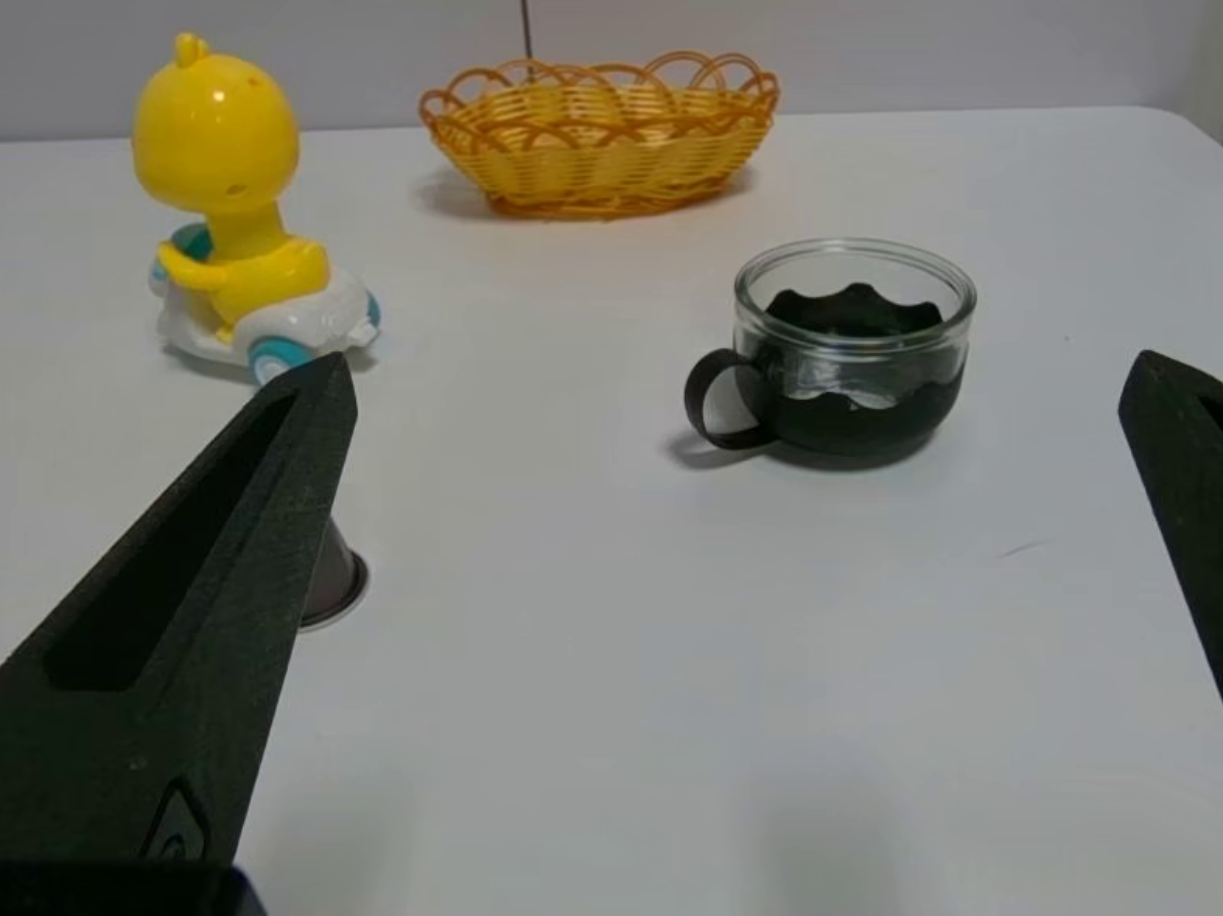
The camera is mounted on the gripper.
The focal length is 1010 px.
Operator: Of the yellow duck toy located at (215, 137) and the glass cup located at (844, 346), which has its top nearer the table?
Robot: glass cup
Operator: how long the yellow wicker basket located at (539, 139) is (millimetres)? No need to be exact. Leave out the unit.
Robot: 163
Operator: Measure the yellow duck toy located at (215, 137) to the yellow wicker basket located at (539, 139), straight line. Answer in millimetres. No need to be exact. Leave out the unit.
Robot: 210
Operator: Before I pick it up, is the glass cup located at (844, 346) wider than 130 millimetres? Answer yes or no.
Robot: No
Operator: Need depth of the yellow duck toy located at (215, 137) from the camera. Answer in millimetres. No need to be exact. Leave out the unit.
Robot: 338
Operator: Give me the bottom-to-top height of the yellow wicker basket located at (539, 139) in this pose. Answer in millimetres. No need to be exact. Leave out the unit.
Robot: 48
